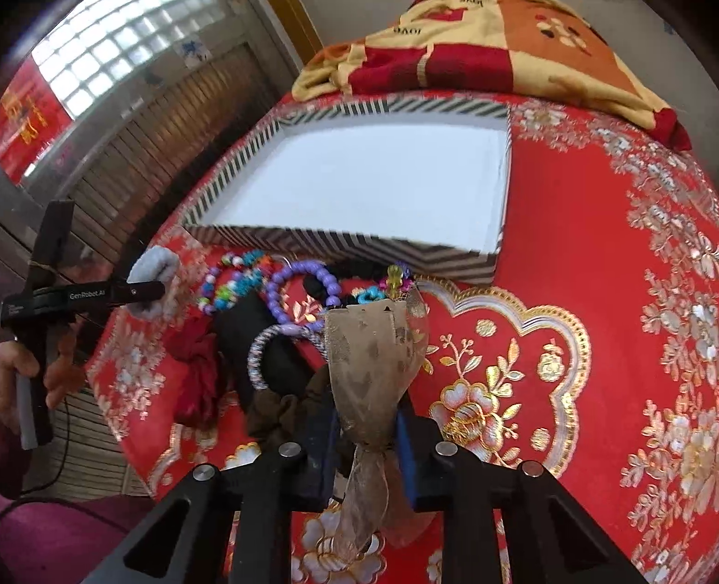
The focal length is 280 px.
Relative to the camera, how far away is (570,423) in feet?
0.380

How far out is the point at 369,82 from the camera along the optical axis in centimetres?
39.0

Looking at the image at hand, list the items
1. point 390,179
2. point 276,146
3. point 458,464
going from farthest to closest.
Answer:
1. point 276,146
2. point 390,179
3. point 458,464

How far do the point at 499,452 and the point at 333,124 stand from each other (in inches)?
16.27

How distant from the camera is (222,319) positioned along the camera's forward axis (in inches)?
8.16

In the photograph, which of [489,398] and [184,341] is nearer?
[489,398]

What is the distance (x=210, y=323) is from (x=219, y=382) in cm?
6.1

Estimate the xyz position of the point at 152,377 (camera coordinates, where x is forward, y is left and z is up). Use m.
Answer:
(0.235, 0.223, -0.085)

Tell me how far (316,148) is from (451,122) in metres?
0.173

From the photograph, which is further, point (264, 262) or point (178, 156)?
point (178, 156)

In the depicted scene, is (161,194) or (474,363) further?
(161,194)

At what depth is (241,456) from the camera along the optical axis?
0.543 ft

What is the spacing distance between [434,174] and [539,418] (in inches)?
8.64

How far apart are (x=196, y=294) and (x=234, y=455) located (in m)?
0.177

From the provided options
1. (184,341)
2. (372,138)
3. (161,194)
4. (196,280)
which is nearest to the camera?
(184,341)

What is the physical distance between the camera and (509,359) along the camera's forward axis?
148 millimetres

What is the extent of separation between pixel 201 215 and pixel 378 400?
1.052 feet

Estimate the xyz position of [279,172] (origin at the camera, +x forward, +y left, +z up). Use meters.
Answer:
(0.335, 0.102, 0.156)

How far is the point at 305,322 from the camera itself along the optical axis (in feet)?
0.675

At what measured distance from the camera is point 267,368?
0.160m

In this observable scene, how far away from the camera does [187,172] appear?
52.0cm

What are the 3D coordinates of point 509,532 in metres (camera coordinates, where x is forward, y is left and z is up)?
(0.046, -0.040, -0.061)

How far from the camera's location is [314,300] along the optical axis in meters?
0.213
